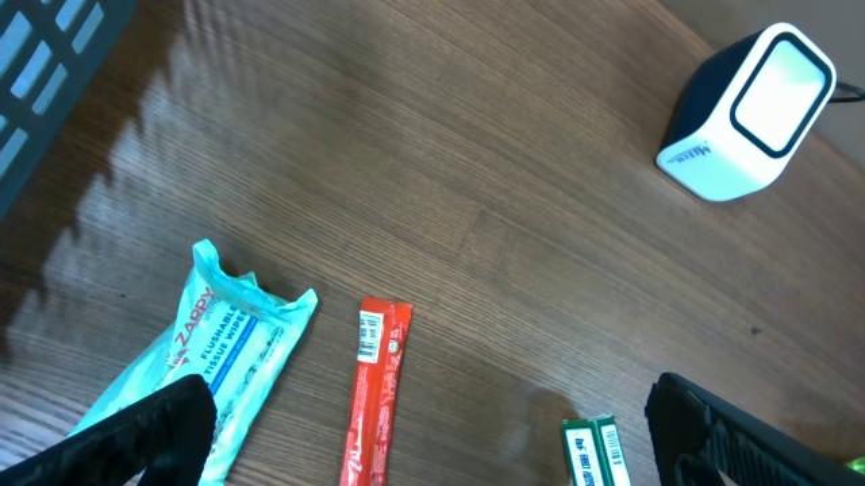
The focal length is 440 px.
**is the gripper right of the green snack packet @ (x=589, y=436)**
nope

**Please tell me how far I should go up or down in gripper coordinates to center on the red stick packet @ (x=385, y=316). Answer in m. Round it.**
down 0.10 m

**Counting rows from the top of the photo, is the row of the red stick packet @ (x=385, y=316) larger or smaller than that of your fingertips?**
smaller

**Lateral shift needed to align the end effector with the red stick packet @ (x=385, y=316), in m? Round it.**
left 0.03 m

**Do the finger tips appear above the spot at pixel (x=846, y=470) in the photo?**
yep

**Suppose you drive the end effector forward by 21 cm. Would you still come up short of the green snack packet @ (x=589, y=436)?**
nope

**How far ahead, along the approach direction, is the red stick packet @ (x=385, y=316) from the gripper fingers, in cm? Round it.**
17 cm

